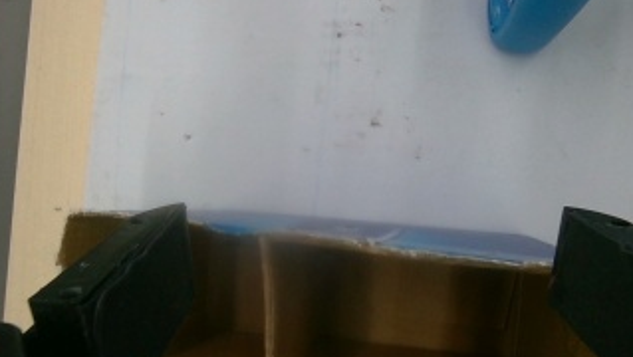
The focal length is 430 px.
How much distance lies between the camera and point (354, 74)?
1.123 feet

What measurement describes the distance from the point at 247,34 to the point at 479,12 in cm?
18.3

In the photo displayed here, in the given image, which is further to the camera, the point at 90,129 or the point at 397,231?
the point at 90,129

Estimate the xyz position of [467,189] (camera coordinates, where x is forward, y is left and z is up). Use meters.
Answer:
(0.324, -0.115, -0.008)

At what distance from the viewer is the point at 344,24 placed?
0.345 m

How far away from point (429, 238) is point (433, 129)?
0.299 feet

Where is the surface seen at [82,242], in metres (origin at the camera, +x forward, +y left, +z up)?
(0.204, 0.110, -0.030)

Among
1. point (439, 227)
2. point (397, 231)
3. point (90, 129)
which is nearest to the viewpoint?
point (397, 231)

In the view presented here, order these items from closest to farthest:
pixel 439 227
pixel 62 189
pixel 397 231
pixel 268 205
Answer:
pixel 397 231
pixel 439 227
pixel 268 205
pixel 62 189

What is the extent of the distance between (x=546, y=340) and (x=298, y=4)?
30.2 cm

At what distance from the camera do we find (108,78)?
1.247 ft

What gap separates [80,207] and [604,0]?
1.525 feet

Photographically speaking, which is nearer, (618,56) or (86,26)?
(618,56)

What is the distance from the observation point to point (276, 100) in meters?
0.353

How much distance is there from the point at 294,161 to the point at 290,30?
0.106 m

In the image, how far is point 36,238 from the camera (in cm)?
40.8

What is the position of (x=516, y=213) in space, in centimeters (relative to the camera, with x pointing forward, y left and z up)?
(31.7, -15.0, -2.6)

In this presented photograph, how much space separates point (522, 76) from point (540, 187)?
8.4cm

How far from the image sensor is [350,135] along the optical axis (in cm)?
34.1

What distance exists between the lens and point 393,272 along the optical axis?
32.9cm

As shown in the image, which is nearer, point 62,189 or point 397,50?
point 397,50

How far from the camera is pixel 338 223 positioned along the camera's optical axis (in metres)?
0.330

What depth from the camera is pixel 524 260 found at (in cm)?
16.7
